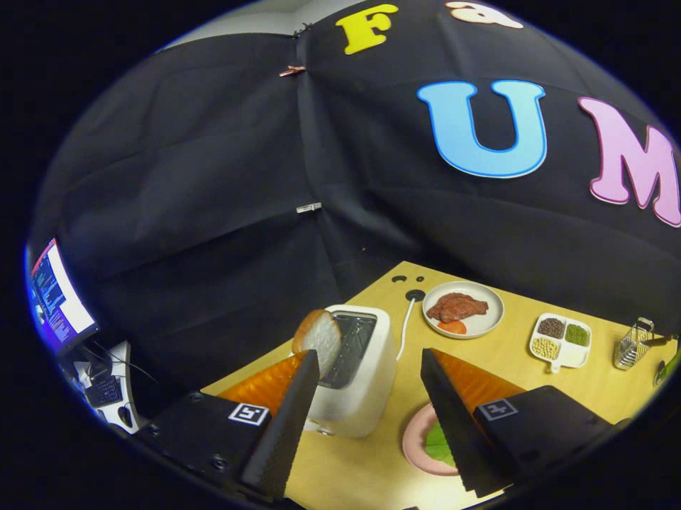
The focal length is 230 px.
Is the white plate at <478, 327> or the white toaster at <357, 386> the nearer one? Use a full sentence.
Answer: Looking at the white plate at <478, 327> and the white toaster at <357, 386>, what sits nearer the lens is the white toaster.
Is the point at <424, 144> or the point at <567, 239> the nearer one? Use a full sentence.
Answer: Looking at the point at <424, 144> and the point at <567, 239>, what sits nearer the lens is the point at <567, 239>.
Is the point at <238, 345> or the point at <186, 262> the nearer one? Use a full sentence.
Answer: Looking at the point at <238, 345> and the point at <186, 262>, what sits nearer the lens is the point at <186, 262>.
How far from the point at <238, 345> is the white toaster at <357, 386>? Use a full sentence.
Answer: Going straight from the white toaster at <357, 386> to the point at <238, 345> covers 0.746 meters.
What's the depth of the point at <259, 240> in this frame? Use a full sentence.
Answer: In camera coordinates, the point at <259, 240> has a depth of 0.792 meters.
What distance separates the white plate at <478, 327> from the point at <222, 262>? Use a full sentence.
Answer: The 3D distance between the white plate at <478, 327> and the point at <222, 262> comes to 0.779 meters.
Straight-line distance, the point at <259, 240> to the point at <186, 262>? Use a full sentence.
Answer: distance from the point at <259, 240> to the point at <186, 262> is roughly 0.279 meters
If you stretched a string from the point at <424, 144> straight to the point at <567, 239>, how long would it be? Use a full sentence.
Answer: Between the point at <424, 144> and the point at <567, 239>, the distance is 0.463 meters.
